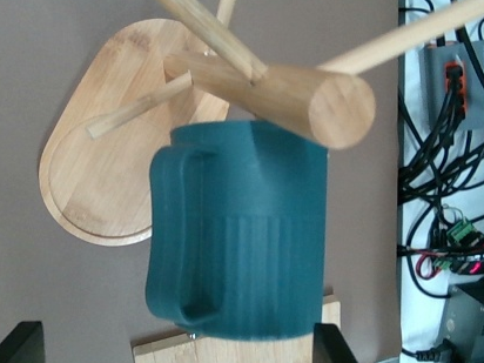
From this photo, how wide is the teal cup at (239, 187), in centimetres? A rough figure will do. ~8 cm
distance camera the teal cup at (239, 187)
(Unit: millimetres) ~196 mm
